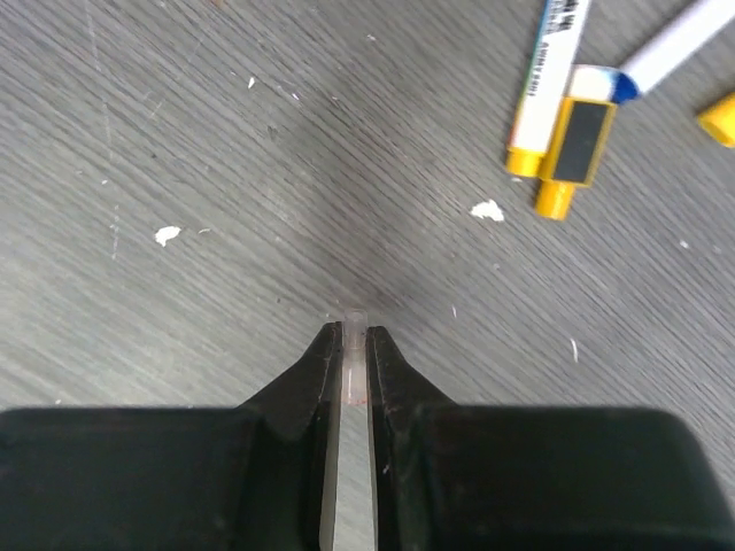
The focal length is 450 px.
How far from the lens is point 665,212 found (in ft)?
0.478

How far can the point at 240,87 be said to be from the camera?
132 millimetres

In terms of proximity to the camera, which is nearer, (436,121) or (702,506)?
(702,506)

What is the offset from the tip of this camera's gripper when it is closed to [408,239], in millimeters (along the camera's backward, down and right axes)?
(-1, -32, 18)

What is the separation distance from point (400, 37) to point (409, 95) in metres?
0.016

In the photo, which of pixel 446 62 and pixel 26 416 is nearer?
pixel 26 416

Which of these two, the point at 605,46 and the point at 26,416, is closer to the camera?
the point at 26,416

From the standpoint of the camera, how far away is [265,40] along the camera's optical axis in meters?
0.127

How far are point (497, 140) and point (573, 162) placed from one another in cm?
2.3

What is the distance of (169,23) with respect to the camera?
126 mm

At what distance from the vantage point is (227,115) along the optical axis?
13.5cm

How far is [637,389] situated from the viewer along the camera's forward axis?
6.85 inches

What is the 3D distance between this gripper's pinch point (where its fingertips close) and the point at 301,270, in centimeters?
2.9

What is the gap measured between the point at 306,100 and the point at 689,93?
113mm

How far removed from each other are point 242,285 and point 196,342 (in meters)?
0.031

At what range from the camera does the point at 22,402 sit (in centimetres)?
18.0

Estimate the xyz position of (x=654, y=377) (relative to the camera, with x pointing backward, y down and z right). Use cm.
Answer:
(-17.2, 3.7, 11.2)

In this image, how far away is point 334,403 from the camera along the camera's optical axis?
10.0cm

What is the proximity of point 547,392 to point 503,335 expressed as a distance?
0.032 m

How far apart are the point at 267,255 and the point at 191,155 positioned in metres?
0.039

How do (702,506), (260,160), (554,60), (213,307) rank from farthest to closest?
(213,307) > (260,160) > (554,60) > (702,506)

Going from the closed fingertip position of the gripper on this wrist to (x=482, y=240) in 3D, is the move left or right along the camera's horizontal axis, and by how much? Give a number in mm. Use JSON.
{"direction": "right", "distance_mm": 43}

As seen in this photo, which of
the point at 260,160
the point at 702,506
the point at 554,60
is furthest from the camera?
the point at 260,160

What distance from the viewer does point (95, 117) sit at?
0.446ft

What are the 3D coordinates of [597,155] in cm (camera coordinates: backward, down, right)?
(-12.8, -3.6, 6.7)

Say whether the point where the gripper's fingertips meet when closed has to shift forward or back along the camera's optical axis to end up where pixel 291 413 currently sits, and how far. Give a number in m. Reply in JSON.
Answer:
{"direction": "back", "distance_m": 0.073}

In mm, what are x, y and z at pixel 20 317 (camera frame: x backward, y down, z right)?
(-165, 13, -126)
